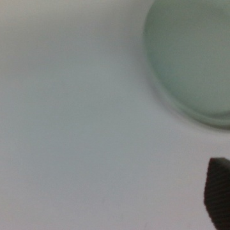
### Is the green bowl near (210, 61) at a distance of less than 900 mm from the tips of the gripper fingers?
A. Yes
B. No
A. Yes

